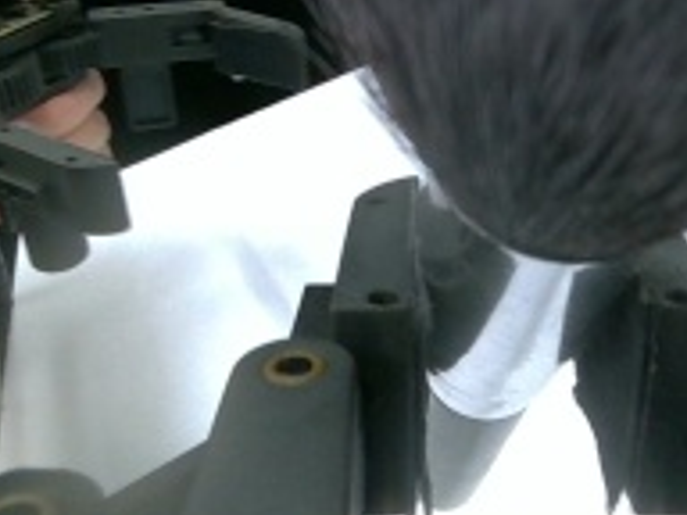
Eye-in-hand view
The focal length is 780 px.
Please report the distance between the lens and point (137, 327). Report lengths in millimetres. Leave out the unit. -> 372
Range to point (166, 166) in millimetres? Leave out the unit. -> 505
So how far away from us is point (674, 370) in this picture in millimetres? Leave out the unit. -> 74
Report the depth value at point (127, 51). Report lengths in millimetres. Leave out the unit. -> 282
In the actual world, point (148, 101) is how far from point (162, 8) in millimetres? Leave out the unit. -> 35
